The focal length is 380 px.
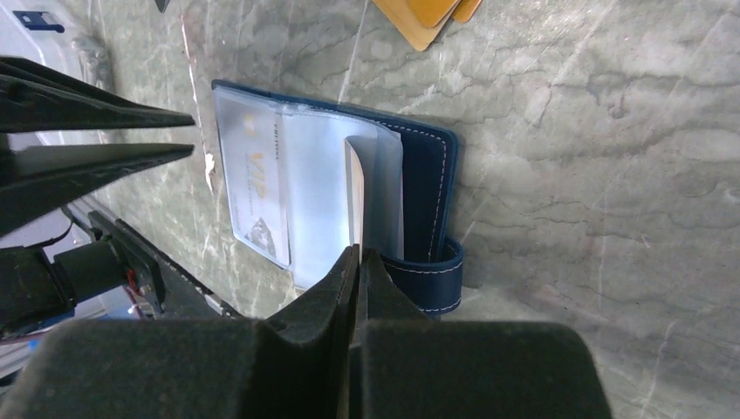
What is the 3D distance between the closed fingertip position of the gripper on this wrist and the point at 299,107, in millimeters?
73

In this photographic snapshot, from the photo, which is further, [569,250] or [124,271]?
[124,271]

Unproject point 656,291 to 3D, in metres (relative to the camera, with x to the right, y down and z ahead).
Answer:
(0.080, 0.024, 0.108)

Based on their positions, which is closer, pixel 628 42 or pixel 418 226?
pixel 628 42

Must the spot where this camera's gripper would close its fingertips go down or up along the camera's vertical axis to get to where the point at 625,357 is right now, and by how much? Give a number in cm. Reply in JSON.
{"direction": "down", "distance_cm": 2.9}

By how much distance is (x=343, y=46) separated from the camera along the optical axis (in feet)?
0.500

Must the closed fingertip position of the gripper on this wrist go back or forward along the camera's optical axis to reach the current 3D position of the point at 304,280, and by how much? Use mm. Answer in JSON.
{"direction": "forward", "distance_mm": 58}

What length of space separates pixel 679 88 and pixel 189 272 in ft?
1.246

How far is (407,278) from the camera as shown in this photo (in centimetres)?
13.6

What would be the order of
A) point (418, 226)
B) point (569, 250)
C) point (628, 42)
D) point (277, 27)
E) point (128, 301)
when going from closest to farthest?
point (628, 42) → point (569, 250) → point (418, 226) → point (277, 27) → point (128, 301)

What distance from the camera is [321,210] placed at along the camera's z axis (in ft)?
0.594

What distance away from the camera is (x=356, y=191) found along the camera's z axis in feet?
0.500

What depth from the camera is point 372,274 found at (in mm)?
110

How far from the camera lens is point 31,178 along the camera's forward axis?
0.471 feet

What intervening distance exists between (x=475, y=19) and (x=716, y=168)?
0.076 m

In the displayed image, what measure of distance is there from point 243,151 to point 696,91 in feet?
0.620

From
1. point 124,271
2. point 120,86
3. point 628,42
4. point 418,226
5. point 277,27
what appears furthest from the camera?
point 124,271

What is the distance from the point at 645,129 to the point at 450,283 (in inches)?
2.93

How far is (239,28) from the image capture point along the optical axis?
0.627ft

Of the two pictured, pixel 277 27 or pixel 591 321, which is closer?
pixel 591 321

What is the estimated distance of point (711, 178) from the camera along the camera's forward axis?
0.092 meters

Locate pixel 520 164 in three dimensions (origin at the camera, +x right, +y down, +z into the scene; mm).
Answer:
(46, -14, 122)

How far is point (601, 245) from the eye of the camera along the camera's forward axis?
0.114 metres

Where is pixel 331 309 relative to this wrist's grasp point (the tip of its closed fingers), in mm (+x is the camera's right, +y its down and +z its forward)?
(-4, 4, -64)

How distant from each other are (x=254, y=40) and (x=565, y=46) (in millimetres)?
145

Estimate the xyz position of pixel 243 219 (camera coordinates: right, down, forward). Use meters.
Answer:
(-0.082, 0.007, 0.230)

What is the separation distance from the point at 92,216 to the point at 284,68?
470 mm
